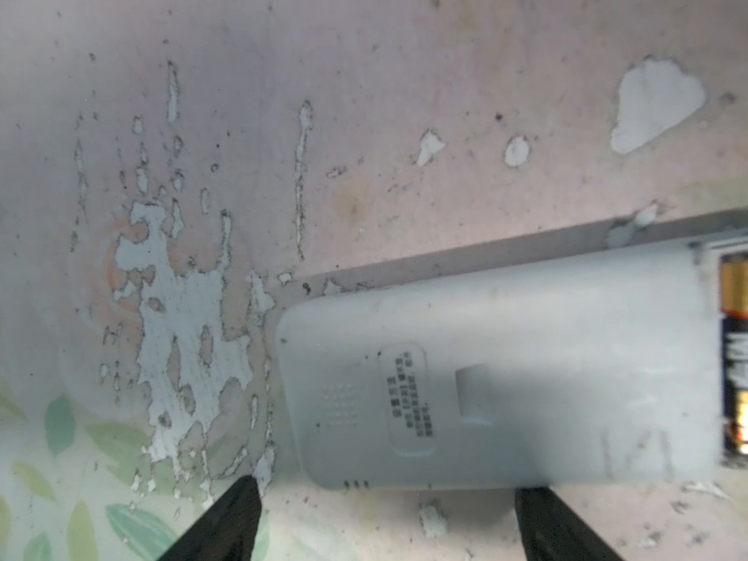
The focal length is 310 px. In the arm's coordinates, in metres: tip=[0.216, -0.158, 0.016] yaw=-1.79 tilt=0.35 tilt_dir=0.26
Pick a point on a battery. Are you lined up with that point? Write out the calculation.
Battery: pixel (743, 269)
Going straight down, the gripper lands at: (380, 489)
Error right in the image ≈ 0.080 m
Error up in the image ≈ 0.062 m
Image right, in the arm's axes = (cos(yaw), sin(yaw)) = (cos(-1.79), sin(-1.79)) = (-0.217, -0.976)
Image up, in the arm's axes = (-sin(yaw), cos(yaw)) = (0.976, -0.217)
Move = error right × image right + error up × image up = 0.080 × (-0.217, -0.976) + 0.062 × (0.976, -0.217) = (0.043, -0.092) m
New position = tip + move = (0.216, -0.158) + (0.043, -0.092) = (0.259, -0.250) m
Length of the move = √(0.043² + (-0.092)²) = 0.102 m
Lined up (within 0.02 m)? 0.102 ≥ 0.02, so no
